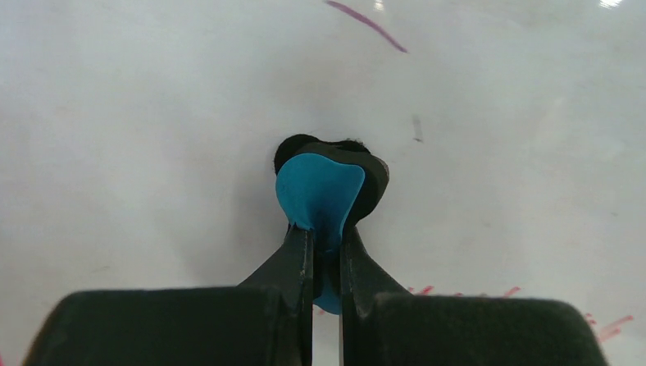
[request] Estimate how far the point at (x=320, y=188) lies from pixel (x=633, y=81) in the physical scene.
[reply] 4.7in
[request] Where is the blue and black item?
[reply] between the gripper's fingers
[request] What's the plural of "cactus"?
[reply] cacti or cactuses
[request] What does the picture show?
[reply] A dark gripper holds a blue and black object over a glossy white surface with red and purple marks.
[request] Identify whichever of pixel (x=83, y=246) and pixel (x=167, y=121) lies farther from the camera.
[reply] pixel (x=83, y=246)
